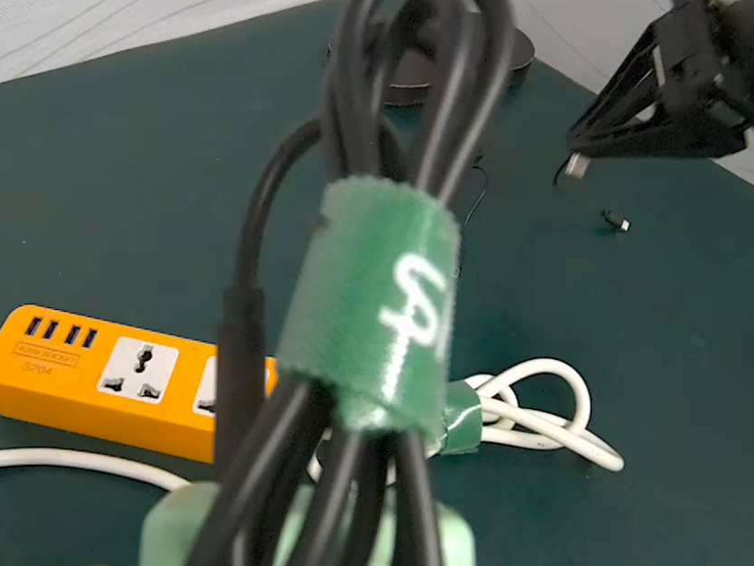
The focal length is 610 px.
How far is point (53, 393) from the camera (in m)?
0.297
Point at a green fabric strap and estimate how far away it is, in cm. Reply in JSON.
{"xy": [373, 298], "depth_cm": 6.8}
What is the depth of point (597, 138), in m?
0.371
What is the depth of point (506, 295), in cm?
41.6
